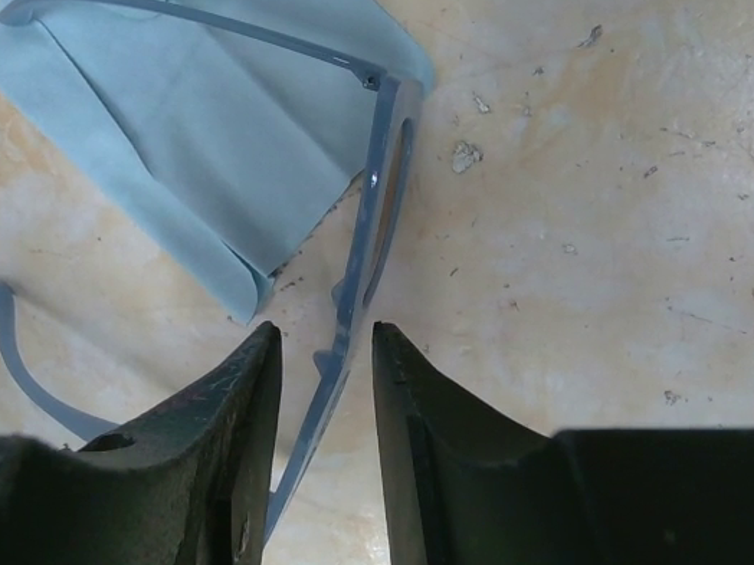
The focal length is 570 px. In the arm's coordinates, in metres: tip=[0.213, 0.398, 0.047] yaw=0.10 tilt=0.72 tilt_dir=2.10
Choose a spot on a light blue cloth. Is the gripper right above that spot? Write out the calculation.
Light blue cloth: at (226, 140)
Where the gripper would land: (362, 301)
Error right in the image ≈ -0.045 m
Error up in the image ≈ 0.048 m
Image right, in the arm's axes = (cos(yaw), sin(yaw)) = (cos(0.10), sin(0.10)) = (0.995, 0.100)
Image up, in the arm's axes = (-sin(yaw), cos(yaw)) = (-0.100, 0.995)
Move = error right × image right + error up × image up = -0.045 × (0.995, 0.100) + 0.048 × (-0.100, 0.995) = (-0.050, 0.043) m
New position = tip + move = (0.213, 0.398) + (-0.050, 0.043) = (0.163, 0.441) m
Distance to move = √((-0.050)² + 0.043²) = 0.066 m
Lined up (within 0.02 m)? 0.066 ≥ 0.02, so no
